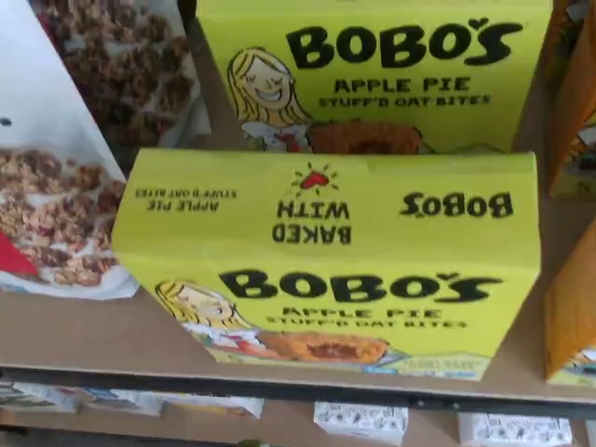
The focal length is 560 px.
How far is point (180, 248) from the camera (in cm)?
21.0
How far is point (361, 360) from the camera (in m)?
0.301
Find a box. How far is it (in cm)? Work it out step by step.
Position in the image: (371, 263)
Edges: (122, 262), (538, 267)
Apparent size = √((538 - 122)² + (267 - 262)²) = 416 px
True size ≈ 15.1 cm
Distance = focal length · true size / apparent size = 560 · 15.1 / 416 = 20.3 cm
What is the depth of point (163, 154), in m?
0.229
